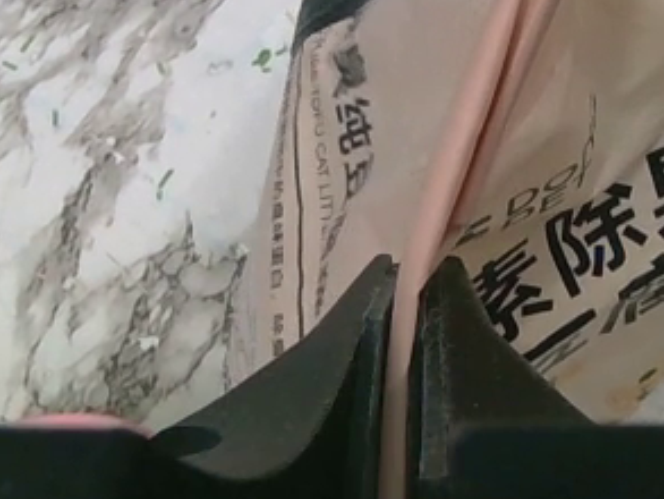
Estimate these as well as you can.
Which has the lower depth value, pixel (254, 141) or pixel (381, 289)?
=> That would be pixel (381, 289).
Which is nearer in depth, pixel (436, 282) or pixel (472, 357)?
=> Pretty sure it's pixel (472, 357).
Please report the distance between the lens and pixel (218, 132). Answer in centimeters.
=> Maybe 41.2 cm.
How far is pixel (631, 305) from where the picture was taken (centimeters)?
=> Estimated at 20.4 cm.
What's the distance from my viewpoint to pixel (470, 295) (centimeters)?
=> That's 12.1 cm.
